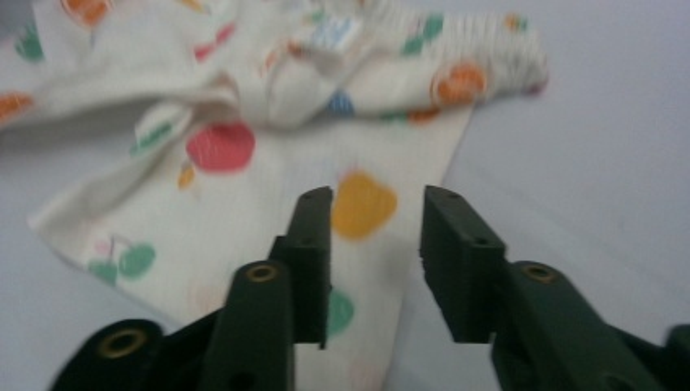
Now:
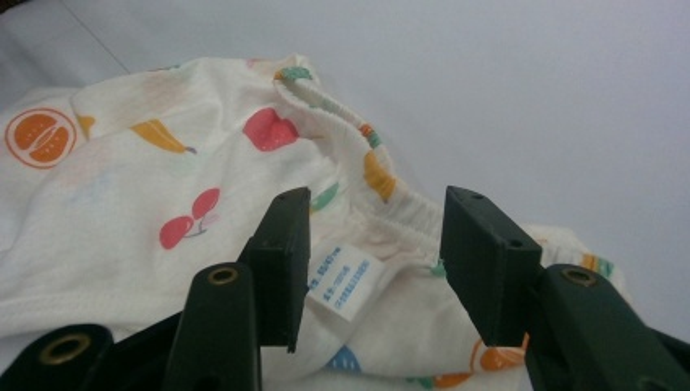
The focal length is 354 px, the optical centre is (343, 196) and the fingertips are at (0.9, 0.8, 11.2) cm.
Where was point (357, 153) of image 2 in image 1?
out of view
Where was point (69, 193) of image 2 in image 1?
[124, 20]
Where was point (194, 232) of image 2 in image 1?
[219, 47]
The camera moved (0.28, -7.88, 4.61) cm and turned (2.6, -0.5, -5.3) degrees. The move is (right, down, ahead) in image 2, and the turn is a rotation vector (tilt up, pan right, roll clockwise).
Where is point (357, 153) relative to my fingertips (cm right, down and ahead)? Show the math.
In image 1: out of view, so can't triangulate
Depth by eye ~ 14.8 cm
Right of the camera = (x - centre x) * depth / focal length = (357 - 343) * 14.8 / 354 = 0.6 cm
Down from the camera = (y - centre y) * depth / focal length = (153 - 196) * 14.8 / 354 = -1.8 cm
Offset = (right, down, depth) - fingertips = (0.6, -1.8, 14.8) - (0.9, 0.8, 11.2) = (-0.3, -2.6, 3.6) cm
Between the fingers? no
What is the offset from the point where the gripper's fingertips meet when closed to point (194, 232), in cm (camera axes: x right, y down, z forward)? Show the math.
In image 1: (219, 47)
Lens distortion: small
Without the rotation = (219, 47) rotated by (-2.6, 0.5, 5.3) degrees = (238, 56)
Shift in y = 56 - 232 = -176 px
Pixels from centre = 56 - 196 = -140 px
Depth = (focal length * move down - pixels from centre * move ahead) / shift = (354 * (-7.88) - (-140) * 4.61) / (-176) = (-2789.52 - (-645.4)) / (-176) = -2144.12 / (-176) = 12.2 cm
Right of the camera = (x - centre x) * depth / focal length = (194 - 343) * 12.2 / 354 = -5.1 cm
Down from the camera = (y - centre y) * depth / focal length = (232 - 196) * 12.2 / 354 = 1.2 cm
Offset = (right, down, depth) - fingertips = (-5.1, 1.2, 12.2) - (0.9, 0.8, 11.2) = (-6.0, 0.4, 1.0) cm
Between the fingers? no
